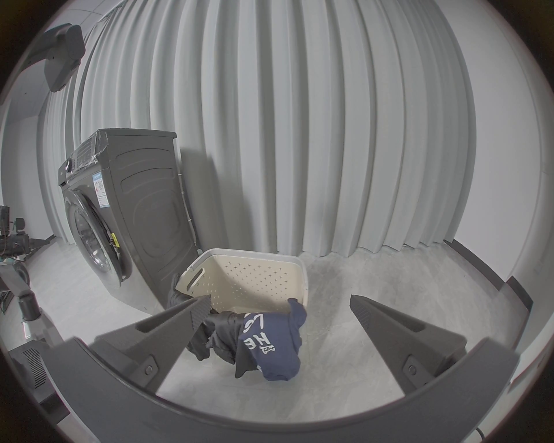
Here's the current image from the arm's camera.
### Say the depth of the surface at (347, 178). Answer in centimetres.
Depth: 82.0 centimetres.

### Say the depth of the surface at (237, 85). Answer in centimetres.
Depth: 64.3 centimetres.

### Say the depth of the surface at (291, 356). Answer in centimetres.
Depth: 27.8 centimetres.

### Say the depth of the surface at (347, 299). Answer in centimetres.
Depth: 68.5 centimetres.

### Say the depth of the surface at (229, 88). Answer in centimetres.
Depth: 62.5 centimetres.

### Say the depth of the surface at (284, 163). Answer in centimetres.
Depth: 78.2 centimetres.

